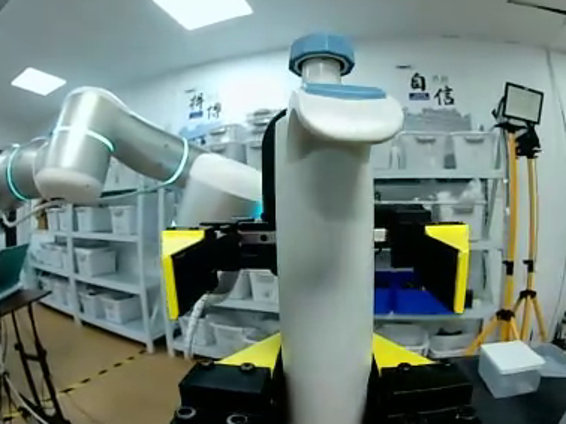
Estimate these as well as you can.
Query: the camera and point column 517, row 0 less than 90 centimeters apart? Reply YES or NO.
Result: NO
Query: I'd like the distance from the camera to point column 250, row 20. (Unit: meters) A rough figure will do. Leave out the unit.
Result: 2.18
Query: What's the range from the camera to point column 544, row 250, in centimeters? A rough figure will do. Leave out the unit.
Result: 180
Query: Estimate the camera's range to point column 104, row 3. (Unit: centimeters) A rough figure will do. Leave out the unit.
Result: 171
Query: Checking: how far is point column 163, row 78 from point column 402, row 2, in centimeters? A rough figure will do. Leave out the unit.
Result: 245
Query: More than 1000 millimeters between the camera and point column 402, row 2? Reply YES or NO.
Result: YES
